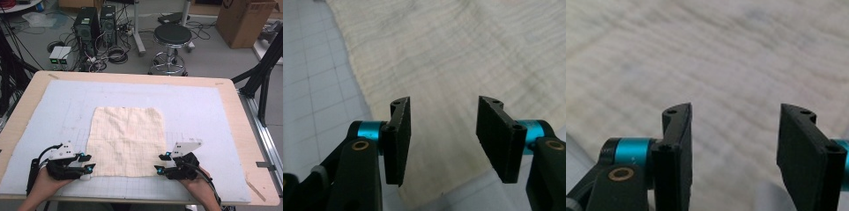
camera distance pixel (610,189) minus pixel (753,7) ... -12.1 centimeters
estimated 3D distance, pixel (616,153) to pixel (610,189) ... 1.7 centimeters
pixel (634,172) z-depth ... 6.8 centimeters
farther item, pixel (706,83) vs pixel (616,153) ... Pixel (706,83)
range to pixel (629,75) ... 14.4 centimeters
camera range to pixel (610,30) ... 16.0 centimeters
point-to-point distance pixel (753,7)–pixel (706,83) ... 7.0 centimeters
